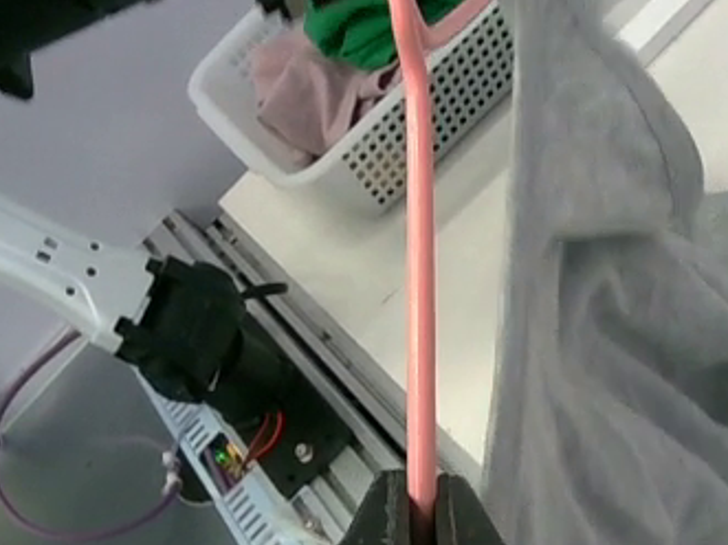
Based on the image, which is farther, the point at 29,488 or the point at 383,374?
the point at 29,488

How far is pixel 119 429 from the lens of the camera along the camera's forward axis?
78.4cm

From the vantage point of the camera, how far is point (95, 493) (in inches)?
29.70

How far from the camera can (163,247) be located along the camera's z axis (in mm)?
910

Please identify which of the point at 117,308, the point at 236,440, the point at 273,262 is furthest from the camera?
the point at 273,262

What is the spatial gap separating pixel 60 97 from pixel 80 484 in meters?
0.354

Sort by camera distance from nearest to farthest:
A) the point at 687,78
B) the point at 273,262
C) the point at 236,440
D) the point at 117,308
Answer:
the point at 117,308 < the point at 687,78 < the point at 236,440 < the point at 273,262

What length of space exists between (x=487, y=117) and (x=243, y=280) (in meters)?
0.271

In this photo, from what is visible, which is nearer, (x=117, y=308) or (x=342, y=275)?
(x=117, y=308)

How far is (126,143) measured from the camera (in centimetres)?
88.9

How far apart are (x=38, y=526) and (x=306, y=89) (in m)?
0.451

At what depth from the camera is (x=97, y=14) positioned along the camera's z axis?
316 mm

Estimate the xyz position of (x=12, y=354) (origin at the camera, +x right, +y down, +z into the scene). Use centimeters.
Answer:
(-36.2, 8.7, 91.5)

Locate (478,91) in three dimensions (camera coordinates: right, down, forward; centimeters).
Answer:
(9.3, -14.5, 71.1)

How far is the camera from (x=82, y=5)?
0.312 m

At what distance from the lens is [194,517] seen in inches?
26.48

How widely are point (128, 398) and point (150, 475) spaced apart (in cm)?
10.0

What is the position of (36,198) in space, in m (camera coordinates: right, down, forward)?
(-0.312, -0.068, 0.865)

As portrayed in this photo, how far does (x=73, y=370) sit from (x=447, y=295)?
1.394 feet

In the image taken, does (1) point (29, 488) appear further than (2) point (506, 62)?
Yes

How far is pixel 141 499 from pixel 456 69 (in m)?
0.432

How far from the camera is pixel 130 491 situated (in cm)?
73.0

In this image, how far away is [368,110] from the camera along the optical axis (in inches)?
27.49
